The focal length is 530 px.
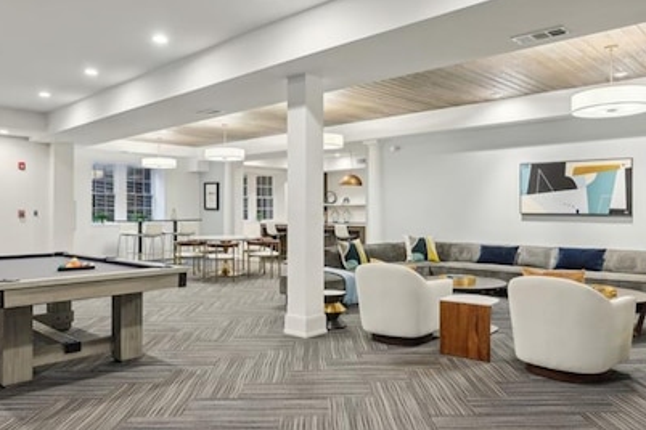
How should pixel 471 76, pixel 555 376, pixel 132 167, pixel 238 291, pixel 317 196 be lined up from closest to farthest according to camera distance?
1. pixel 555 376
2. pixel 317 196
3. pixel 471 76
4. pixel 238 291
5. pixel 132 167

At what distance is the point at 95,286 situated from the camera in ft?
13.2

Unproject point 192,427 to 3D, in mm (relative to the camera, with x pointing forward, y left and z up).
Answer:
(3195, 792, -1286)

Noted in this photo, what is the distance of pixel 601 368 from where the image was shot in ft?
12.7

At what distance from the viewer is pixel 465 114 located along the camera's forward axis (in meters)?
8.54

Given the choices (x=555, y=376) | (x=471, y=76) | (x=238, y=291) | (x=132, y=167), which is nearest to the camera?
(x=555, y=376)

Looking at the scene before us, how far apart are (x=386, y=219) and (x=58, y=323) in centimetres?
649

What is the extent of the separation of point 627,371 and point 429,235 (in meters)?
5.65

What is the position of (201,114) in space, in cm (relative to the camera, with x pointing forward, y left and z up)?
(750, 174, 144)

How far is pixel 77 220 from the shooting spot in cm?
1267

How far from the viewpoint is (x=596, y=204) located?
7838 mm

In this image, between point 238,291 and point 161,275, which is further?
point 238,291

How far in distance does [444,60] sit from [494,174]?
454 cm

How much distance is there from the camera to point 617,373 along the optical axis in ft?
13.9

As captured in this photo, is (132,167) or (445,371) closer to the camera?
(445,371)

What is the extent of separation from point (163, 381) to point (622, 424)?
10.4 feet

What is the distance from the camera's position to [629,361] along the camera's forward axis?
4555mm

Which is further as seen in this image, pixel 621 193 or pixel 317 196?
pixel 621 193

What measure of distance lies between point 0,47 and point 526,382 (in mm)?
6242

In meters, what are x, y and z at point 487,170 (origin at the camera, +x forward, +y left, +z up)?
(9.10, -2.86, 0.77)

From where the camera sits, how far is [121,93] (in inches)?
289

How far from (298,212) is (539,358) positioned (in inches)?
102

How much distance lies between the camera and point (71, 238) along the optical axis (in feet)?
33.2
